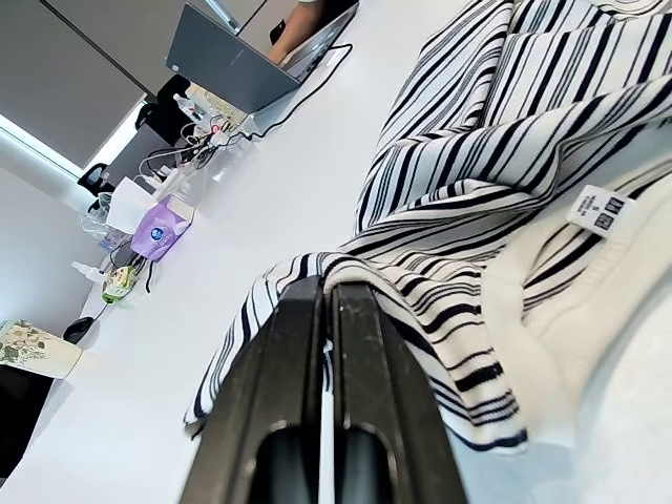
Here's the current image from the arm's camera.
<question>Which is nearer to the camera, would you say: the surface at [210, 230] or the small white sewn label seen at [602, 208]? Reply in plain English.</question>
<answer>Of the small white sewn label seen at [602, 208] and the surface at [210, 230], the one nearer the lens is the small white sewn label seen at [602, 208].</answer>
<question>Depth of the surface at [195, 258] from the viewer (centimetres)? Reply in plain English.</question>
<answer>Seen from the camera, the surface at [195, 258] lies at a depth of 51.9cm.</answer>
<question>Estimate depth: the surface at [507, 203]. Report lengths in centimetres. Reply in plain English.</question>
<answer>The camera is separated from the surface at [507, 203] by 13.5cm.</answer>
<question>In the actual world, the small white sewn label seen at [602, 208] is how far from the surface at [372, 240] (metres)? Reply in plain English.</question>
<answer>The actual distance between the small white sewn label seen at [602, 208] and the surface at [372, 240] is close to 0.091m.</answer>
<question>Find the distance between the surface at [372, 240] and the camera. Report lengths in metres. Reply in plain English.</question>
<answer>The z-distance from the camera to the surface at [372, 240] is 0.152m.</answer>
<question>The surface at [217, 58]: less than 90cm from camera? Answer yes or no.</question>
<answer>yes</answer>
